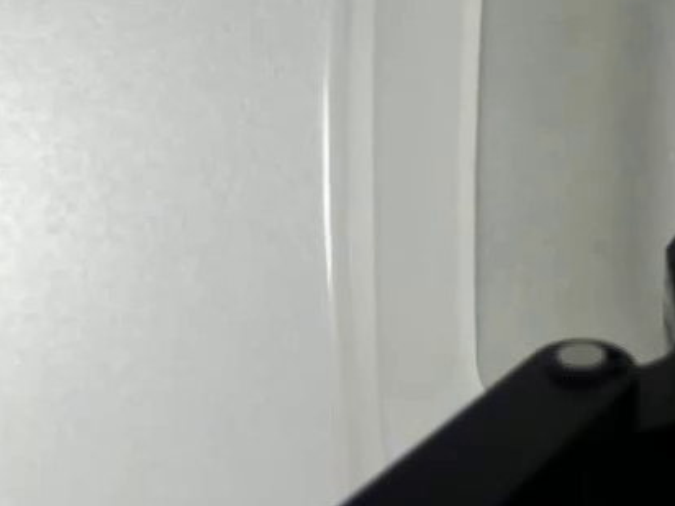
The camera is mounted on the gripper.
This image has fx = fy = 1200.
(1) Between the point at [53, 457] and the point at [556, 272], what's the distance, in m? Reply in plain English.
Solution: The distance separating the point at [53, 457] and the point at [556, 272] is roughly 0.136 metres.
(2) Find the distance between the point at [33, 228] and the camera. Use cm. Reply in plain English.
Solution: The point at [33, 228] appears at a camera distance of 29.4 centimetres.
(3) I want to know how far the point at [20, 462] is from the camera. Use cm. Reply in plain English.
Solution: Relative to the camera, the point at [20, 462] sits at a depth of 32.6 centimetres.
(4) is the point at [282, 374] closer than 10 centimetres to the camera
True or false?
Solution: False
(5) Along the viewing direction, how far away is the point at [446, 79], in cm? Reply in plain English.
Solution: Along the camera's viewing axis, the point at [446, 79] is 25.0 centimetres out.
